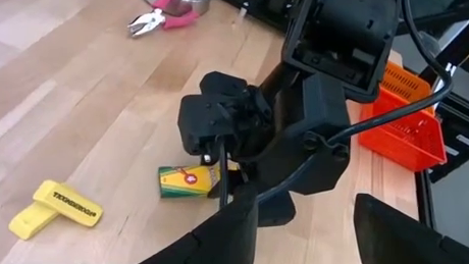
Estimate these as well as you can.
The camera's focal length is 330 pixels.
the yellow eraser at (54, 195) how wide
24 millimeters.
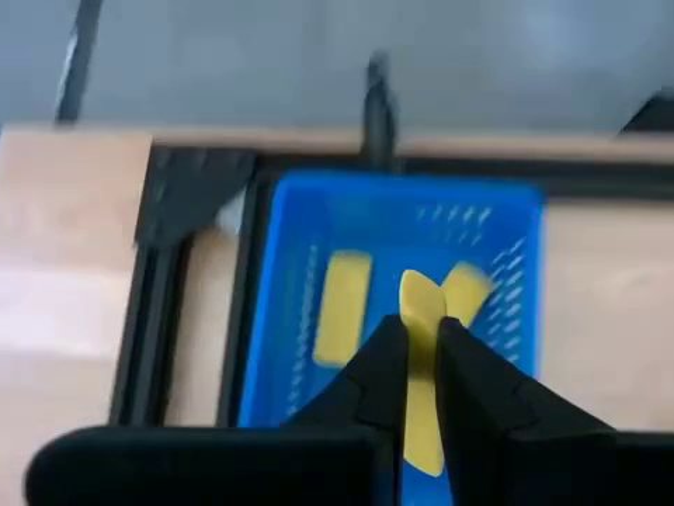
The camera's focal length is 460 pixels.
the yellow eraser printed TICONDEROGA at (346, 287) how wide
22 millimeters.
